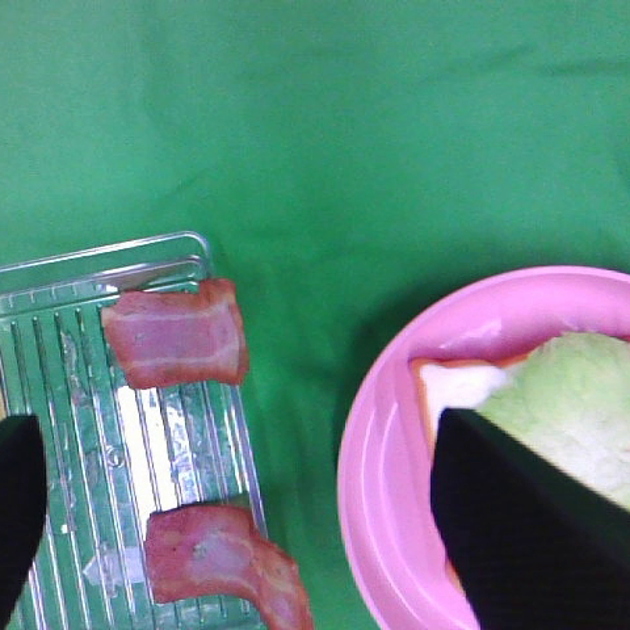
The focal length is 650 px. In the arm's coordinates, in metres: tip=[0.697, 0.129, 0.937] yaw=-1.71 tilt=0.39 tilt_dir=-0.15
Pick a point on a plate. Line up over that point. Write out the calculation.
Plate: pixel (505, 314)
Going straight down, the gripper lands at: (226, 367)
Gap right in the picture: about 0.136 m
Gap up in the picture: about 0.025 m
Picture right, in the arm's axes = (cos(yaw), sin(yaw)) = (cos(-1.71), sin(-1.71)) = (-0.139, -0.990)
Picture up, in the arm's axes = (-sin(yaw), cos(yaw)) = (0.990, -0.139)
Move = gap right * picture right + gap up * picture up = 0.136 * (-0.139, -0.990) + 0.025 * (0.990, -0.139) = (0.006, -0.138) m
New position = tip + move = (0.697, 0.129) + (0.006, -0.138) = (0.703, -0.009) m
Length of the move = sqrt(0.006^2 + (-0.138)^2) = 0.138 m
Lined up already (within 0.02 m)? 0.138 >= 0.02, so no
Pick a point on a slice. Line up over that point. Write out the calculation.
Slice: pixel (167, 337)
Going straight down, the gripper lands at: (226, 367)
Gap right in the picture: about -0.029 m
Gap up in the picture: about 0.011 m
Picture right, in the arm's axes = (cos(yaw), sin(yaw)) = (cos(-1.71), sin(-1.71)) = (-0.139, -0.990)
Picture up, in the arm's axes = (-sin(yaw), cos(yaw)) = (0.990, -0.139)
Move = gap right * picture right + gap up * picture up = -0.029 * (-0.139, -0.990) + 0.011 * (0.990, -0.139) = (0.015, 0.027) m
New position = tip + move = (0.697, 0.129) + (0.015, 0.027) = (0.712, 0.156) m
Length of the move = sqrt(0.015^2 + 0.027^2) = 0.031 m
Lined up already (within 0.02 m)? 0.031 >= 0.02, so no
